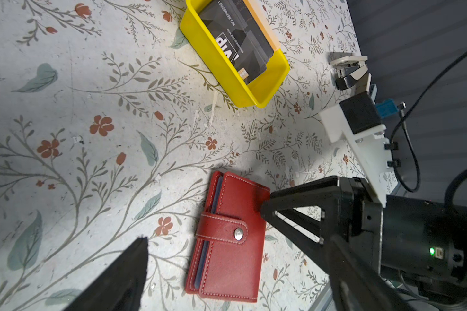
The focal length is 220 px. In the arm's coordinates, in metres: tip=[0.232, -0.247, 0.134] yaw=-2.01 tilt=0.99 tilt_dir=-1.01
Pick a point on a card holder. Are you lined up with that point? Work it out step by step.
Card holder: at (227, 257)
Where the gripper would land if lowered straight down: (148, 225)
Gap right in the image ≈ 0.069 m
Gap up in the image ≈ -0.029 m
Image right, in the arm's axes = (cos(yaw), sin(yaw)) = (cos(-2.01), sin(-2.01)) = (-0.425, -0.905)
Image up, in the arm's axes = (-sin(yaw), cos(yaw)) = (0.905, -0.425)
Move = gap right · image right + gap up · image up = 0.069 · (-0.425, -0.905) + (-0.029) · (0.905, -0.425) = (-0.056, -0.050) m
Target = tip + move = (0.232, -0.247) + (-0.056, -0.050) = (0.176, -0.297) m
Distance to move = √((-0.056)² + (-0.050)²) = 0.075 m
Lined up (within 0.02 m)? 0.075 ≥ 0.02, so no
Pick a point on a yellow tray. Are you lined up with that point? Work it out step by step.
Yellow tray: at (221, 68)
Where the gripper would land if lowered straight down: (148, 225)
Gap right in the image ≈ 0.051 m
Gap up in the image ≈ 0.147 m
Image right, in the arm's axes = (cos(yaw), sin(yaw)) = (cos(-2.01), sin(-2.01)) = (-0.425, -0.905)
Image up, in the arm's axes = (-sin(yaw), cos(yaw)) = (0.905, -0.425)
Move = gap right · image right + gap up · image up = 0.051 · (-0.425, -0.905) + 0.147 · (0.905, -0.425) = (0.111, -0.109) m
Target = tip + move = (0.232, -0.247) + (0.111, -0.109) = (0.343, -0.356) m
Distance to move = √(0.111² + (-0.109)²) = 0.156 m
Lined up (within 0.02 m)? 0.156 ≥ 0.02, so no
